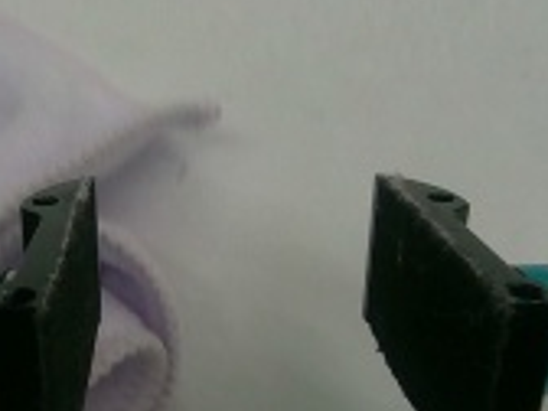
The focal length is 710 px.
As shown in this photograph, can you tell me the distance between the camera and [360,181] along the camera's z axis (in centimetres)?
15.1

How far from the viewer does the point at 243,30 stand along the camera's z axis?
0.17 m

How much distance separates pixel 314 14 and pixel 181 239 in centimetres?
6.6

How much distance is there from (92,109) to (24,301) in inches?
3.55

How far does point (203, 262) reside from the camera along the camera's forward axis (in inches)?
5.56

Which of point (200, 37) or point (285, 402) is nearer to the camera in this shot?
point (285, 402)

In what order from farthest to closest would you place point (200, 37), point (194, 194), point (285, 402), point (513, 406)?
point (200, 37) → point (194, 194) → point (285, 402) → point (513, 406)

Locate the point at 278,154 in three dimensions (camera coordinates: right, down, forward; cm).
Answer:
(0.0, -1.1, 15.4)

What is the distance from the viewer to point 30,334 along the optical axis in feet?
0.22

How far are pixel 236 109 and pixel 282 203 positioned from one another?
2.6 cm

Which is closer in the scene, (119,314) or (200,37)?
(119,314)

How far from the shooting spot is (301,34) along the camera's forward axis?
0.17 m

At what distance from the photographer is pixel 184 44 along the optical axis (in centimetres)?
16.9

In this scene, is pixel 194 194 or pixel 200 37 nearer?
pixel 194 194

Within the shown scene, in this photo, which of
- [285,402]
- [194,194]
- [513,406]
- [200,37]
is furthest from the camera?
[200,37]

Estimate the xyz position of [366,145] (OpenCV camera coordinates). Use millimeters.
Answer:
(19, -13, 155)

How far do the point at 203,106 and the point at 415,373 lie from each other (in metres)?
0.09

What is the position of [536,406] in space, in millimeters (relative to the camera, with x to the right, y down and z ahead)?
(26, 20, 76)

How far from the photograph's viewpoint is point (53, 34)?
0.17 meters

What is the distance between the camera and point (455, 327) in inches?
3.25

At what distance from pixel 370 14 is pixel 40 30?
8.0 cm

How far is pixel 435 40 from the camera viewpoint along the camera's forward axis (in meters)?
0.17

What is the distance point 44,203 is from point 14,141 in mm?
64
